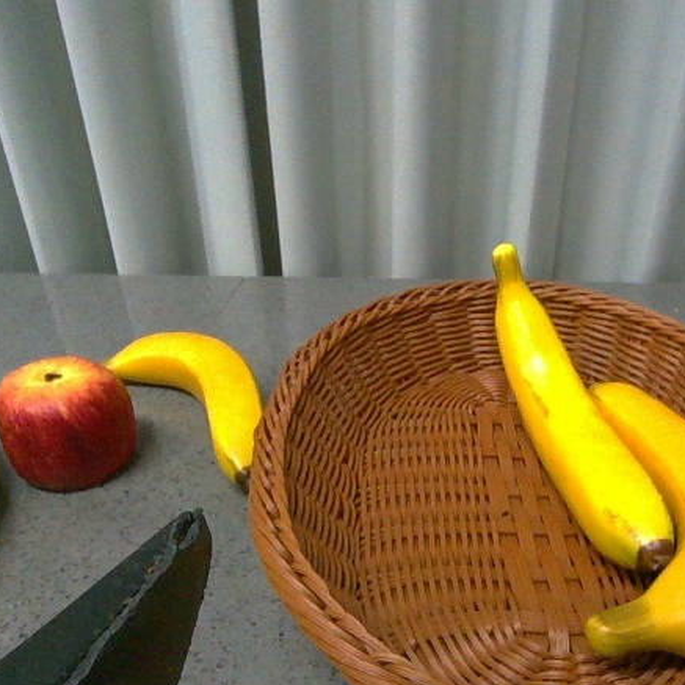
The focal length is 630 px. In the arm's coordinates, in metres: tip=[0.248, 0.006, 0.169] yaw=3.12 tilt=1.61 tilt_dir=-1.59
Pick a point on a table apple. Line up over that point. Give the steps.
Table apple: pixel (63, 420)
Spot straight below the gripper: below the picture
Offset right in the picture ≈ -0.182 m
Offset up in the picture ≈ 0.198 m
Picture right, in the arm's axes = (cos(yaw), sin(yaw)) = (cos(3.12), sin(3.12)) = (-1.000, 0.022)
Picture up, in the arm's axes = (-sin(yaw), cos(yaw)) = (-0.022, -1.000)
Move = offset right × picture right + offset up × picture up = -0.182 × (-1.000, 0.022) + 0.198 × (-0.022, -1.000) = (0.178, -0.202) m
Goal = tip + move = (0.248, 0.006) + (0.178, -0.202) = (0.426, -0.196) m
Length of the move = √(0.178² + (-0.202)²) = 0.269 m
Lined up before moving (within 0.02 m)? 0.269 ≥ 0.02, so no
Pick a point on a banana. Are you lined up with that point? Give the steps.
Banana: pixel (196, 384)
Spot straight below the gripper: below the picture
Offset right in the picture ≈ -0.138 m
Offset up in the picture ≈ 0.276 m
Picture right, in the arm's axes = (cos(yaw), sin(yaw)) = (cos(3.12), sin(3.12)) = (-1.000, 0.022)
Picture up, in the arm's axes = (-sin(yaw), cos(yaw)) = (-0.022, -1.000)
Move = offset right × picture right + offset up × picture up = -0.138 × (-1.000, 0.022) + 0.276 × (-0.022, -1.000) = (0.132, -0.279) m
Goal = tip + move = (0.248, 0.006) + (0.132, -0.279) = (0.380, -0.273) m
Length of the move = √(0.132² + (-0.279)²) = 0.309 m
Lined up (within 0.02 m)? 0.309 ≥ 0.02, so no
